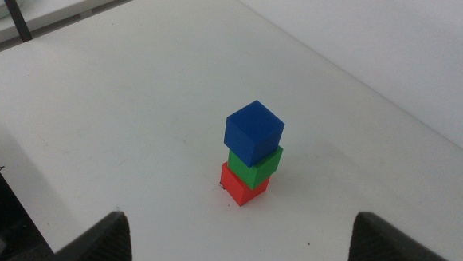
Query: Figure out whether the blue cube at column 255, row 127 lies left or right of the hand. Answer in a sentence.
Result: Horizontally, the blue cube at column 255, row 127 is offset from the gripper to the right.
Query: How deep is the blue cube at column 255, row 127 relative to the fingertips, in the gripper's pointing direction in cm? A rough figure will do. Answer in a sentence.
Result: Moving straight along its axis, the tool tip reaches the level of the blue cube at column 255, row 127 after 31 cm.
